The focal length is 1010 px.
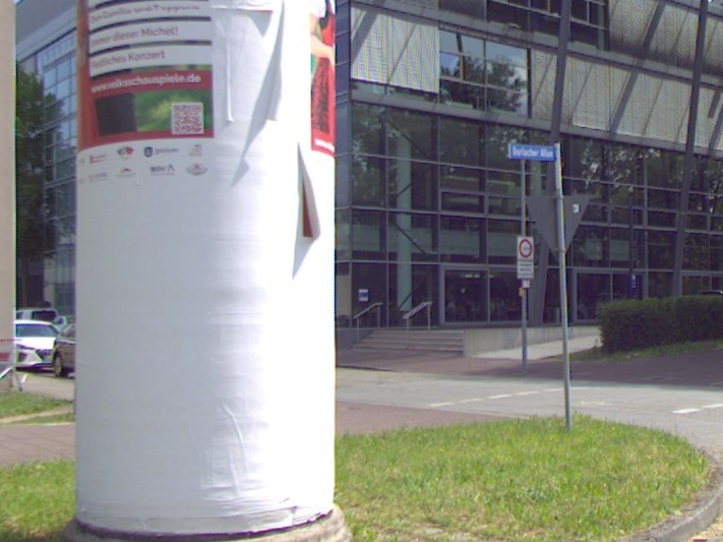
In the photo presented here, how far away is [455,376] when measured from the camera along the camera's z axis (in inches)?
969

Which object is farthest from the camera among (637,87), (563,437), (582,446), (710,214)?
(710,214)

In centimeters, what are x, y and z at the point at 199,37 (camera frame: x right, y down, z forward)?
(-78, -111, 510)

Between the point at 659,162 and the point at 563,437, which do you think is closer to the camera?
the point at 563,437

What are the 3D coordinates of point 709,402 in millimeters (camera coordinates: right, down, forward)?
(5505, 1995, 15424)

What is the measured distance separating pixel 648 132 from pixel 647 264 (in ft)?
20.3

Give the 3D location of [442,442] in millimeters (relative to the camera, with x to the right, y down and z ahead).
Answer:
(861, 1706, 10361)

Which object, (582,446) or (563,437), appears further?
(563,437)

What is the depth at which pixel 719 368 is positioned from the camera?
2303cm

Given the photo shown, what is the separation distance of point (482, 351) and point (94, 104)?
91.9 feet

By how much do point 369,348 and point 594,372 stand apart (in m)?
13.7

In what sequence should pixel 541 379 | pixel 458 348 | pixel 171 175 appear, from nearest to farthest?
1. pixel 171 175
2. pixel 541 379
3. pixel 458 348

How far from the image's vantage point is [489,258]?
41906 millimetres

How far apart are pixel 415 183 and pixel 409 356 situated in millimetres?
31141

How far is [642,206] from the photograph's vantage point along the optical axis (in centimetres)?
4785

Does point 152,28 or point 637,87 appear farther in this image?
point 637,87

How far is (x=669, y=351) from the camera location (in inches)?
1112

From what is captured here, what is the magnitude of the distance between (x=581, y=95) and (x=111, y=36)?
139 feet

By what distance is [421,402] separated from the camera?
17.9 metres

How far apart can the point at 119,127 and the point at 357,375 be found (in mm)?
20352

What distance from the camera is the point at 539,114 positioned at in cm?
4390

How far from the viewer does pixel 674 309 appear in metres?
30.3

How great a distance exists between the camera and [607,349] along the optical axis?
2876 cm
